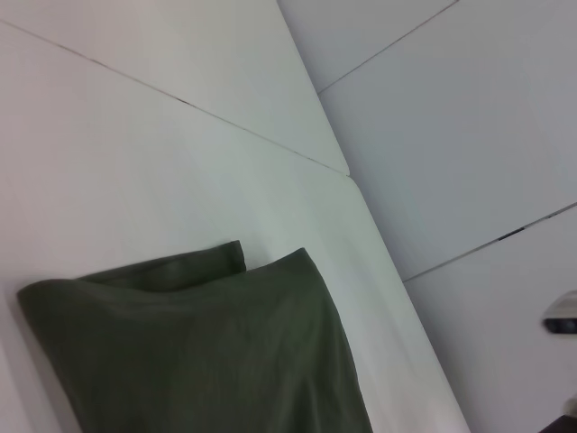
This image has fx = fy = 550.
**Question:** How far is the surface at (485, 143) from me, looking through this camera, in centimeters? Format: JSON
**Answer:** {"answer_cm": 86.4}

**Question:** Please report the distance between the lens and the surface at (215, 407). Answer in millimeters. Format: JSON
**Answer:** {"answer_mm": 314}

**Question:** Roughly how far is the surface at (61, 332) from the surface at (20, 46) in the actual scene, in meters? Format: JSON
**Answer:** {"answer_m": 0.208}

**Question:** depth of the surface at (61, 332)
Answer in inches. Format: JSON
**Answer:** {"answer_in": 11.1}

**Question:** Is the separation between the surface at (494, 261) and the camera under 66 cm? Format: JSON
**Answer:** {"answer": false}

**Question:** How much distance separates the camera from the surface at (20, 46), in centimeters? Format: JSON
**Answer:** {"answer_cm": 37.5}

